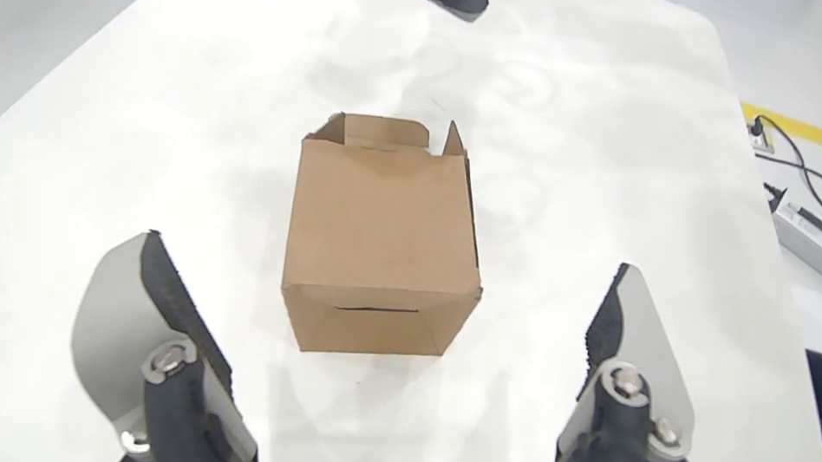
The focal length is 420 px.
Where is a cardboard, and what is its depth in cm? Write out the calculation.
Pixel: (381, 266)
Opposite edges: (288, 230), (475, 238)
Span in pixels = √((475 − 288)² + (238 − 230)²) = 187 px
True span ≈ 8.0 cm
Depth = focal length × true span ÷ span in pixels = 420 × 8.0 ÷ 187 = 18.0 cm
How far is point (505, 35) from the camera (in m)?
0.417
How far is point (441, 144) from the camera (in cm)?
32.4
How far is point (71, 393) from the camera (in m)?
0.197
